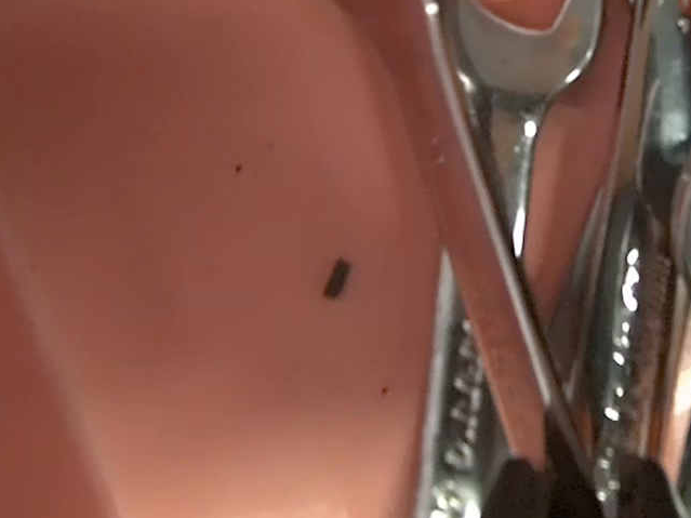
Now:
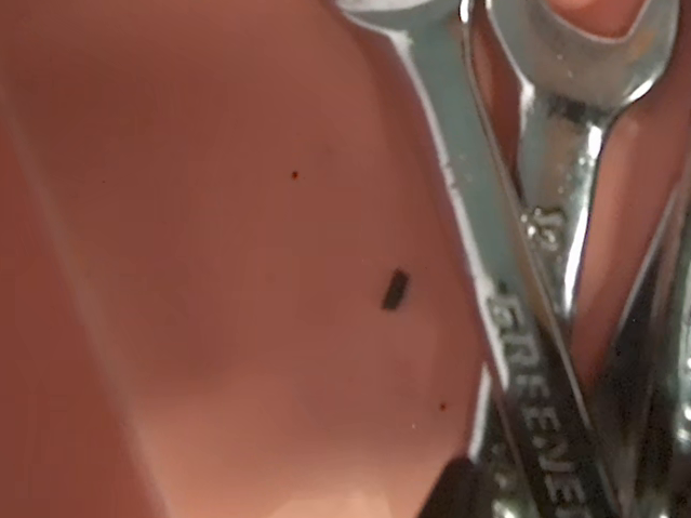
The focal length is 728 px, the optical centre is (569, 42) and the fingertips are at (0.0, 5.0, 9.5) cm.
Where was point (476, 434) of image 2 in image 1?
[430, 417]
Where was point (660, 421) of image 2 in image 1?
[591, 399]
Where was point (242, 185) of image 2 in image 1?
[189, 184]
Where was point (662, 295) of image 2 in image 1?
[594, 278]
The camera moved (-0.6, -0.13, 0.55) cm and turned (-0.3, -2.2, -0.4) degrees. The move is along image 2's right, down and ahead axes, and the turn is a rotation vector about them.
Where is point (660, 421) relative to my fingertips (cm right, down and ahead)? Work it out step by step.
Match in image 1: (591, 399)
Lens distortion: small
Without the rotation = (591, 399) rotated by (0.3, 2.2, 0.4) degrees = (616, 395)
Shift in x = 616 − 660 = -44 px
Pixels from centre = 616 − 569 = 47 px
Depth = (focal length × move right − pixels from centre × move ahead) ÷ shift = (728 × (-0.6) − 47 × 0.55) ÷ (-44) = (-436.8 − 25.85) ÷ (-44) = -462.65 ÷ (-44) = 10.5 cm
Right of the camera ≈ 1.3 cm
Down from the camera ≈ 5.1 cm
From the fingertips = (right, down, depth) − fingertips = (1.3, 5.1, 10.5) − (0.0, 5.0, 9.5) = (1.3, 0.1, 1.0) cm
Between the fingers? maybe
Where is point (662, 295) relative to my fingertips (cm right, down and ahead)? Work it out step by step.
Match in image 1: (594, 278)
Lens distortion: small
Without the rotation = (594, 278) rotated by (0.3, 2.2, 0.4) degrees = (620, 275)
Shift in x = 620 − 662 = -42 px
Pixels from centre = 620 − 569 = 51 px
Depth = (focal length × move right − pixels from centre × move ahead) ÷ shift = (728 × (-0.6) − 51 × 0.55) ÷ (-42) = (-436.8 − 28.05) ÷ (-42) = -464.85 ÷ (-42) = 11.1 cm
Right of the camera ≈ 1.4 cm
Down from the camera ≈ 3.6 cm
From the fingertips = (right, down, depth) − fingertips = (1.4, 3.6, 11.1) − (0.0, 5.0, 9.5) = (1.4, -1.4, 1.6) cm
Between the fingers? no
